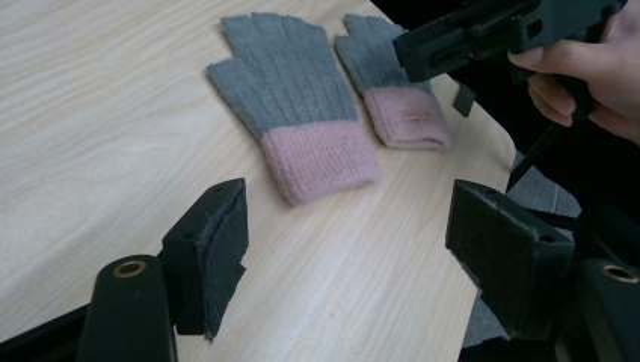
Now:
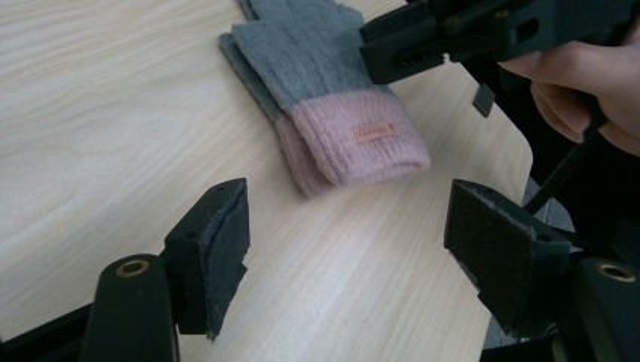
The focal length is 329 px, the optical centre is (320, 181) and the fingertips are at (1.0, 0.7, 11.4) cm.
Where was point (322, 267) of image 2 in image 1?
[308, 267]
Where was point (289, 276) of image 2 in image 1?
[278, 276]
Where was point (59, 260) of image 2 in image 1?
[80, 273]
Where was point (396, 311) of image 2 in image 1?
[379, 303]
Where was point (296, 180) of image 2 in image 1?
[281, 190]
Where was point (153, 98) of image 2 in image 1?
[151, 129]
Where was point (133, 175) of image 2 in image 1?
[137, 197]
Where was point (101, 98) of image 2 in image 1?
[107, 133]
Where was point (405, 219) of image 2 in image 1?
[387, 218]
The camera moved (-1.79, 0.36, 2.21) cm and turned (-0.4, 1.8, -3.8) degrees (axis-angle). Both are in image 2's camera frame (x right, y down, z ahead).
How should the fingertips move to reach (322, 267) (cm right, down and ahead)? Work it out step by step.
In image 1: (308, 267)
Lens distortion: small
Without the rotation = (308, 267) rotated by (0.4, -1.8, 3.8) degrees = (292, 263)
Shift in x = 292 - 322 = -30 px
Pixels from centre = 292 - 320 = -28 px
Depth = (focal length * move right - pixels from centre * move ahead) / shift = (329 * (-1.79) - (-28) * 2.21) / (-30) = (-588.91 - (-61.88)) / (-30) = -527.03 / (-30) = 17.6 cm
Right of the camera = (x - centre x) * depth / focal length = (322 - 320) * 17.6 / 329 = 0.1 cm
Down from the camera = (y - centre y) * depth / focal length = (267 - 181) * 17.6 / 329 = 4.6 cm
Offset = (right, down, depth) - fingertips = (0.1, 4.6, 17.6) - (1.0, 0.7, 11.4) = (-0.9, 3.9, 6.2) cm
Would closing now pinch that exact spot? no
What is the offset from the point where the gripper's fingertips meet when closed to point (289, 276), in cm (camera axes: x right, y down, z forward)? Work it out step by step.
In image 1: (278, 276)
Lens distortion: small
Without the rotation = (278, 276) rotated by (0.4, -1.8, 3.8) degrees = (261, 271)
Shift in x = 261 - 289 = -28 px
Pixels from centre = 261 - 320 = -59 px
Depth = (focal length * move right - pixels from centre * move ahead) / shift = (329 * (-1.79) - (-59) * 2.21) / (-28) = (-588.91 - (-130.39)) / (-28) = -458.52 / (-28) = 16.4 cm
Right of the camera = (x - centre x) * depth / focal length = (289 - 320) * 16.4 / 329 = -1.5 cm
Down from the camera = (y - centre y) * depth / focal length = (276 - 181) * 16.4 / 329 = 4.7 cm
Offset = (right, down, depth) - fingertips = (-1.5, 4.7, 16.4) - (1.0, 0.7, 11.4) = (-2.5, 4.0, 5.0) cm
Would closing now pinch that exact spot? no
